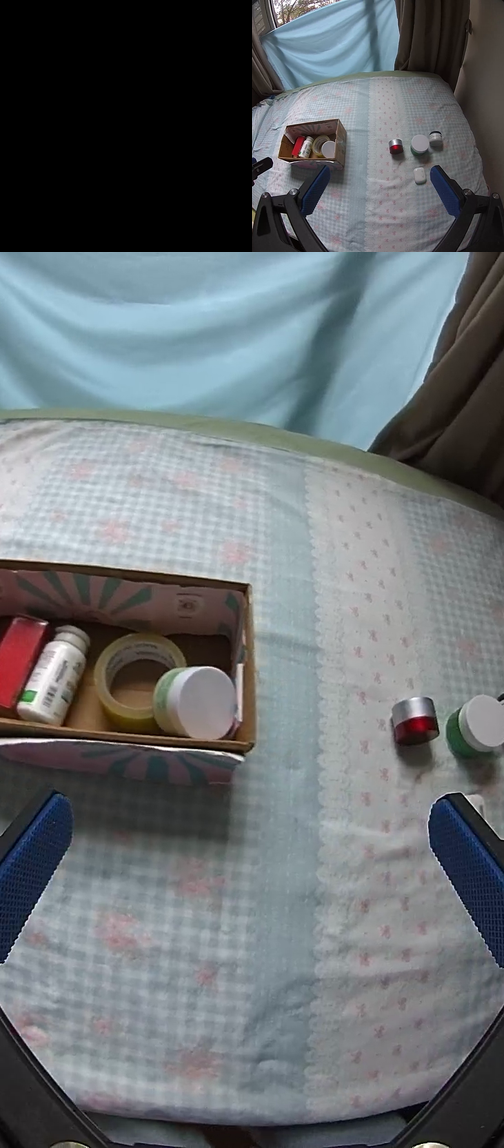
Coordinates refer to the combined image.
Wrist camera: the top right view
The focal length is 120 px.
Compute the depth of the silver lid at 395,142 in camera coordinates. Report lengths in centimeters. approx. 43.0 cm
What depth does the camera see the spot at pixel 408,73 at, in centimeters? approx. 73.8 cm
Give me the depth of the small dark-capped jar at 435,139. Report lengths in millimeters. approx. 413 mm
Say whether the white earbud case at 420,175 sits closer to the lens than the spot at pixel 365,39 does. yes
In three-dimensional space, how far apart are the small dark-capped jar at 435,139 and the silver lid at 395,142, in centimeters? approx. 15.8 cm
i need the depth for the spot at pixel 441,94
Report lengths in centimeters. approx. 60.3 cm
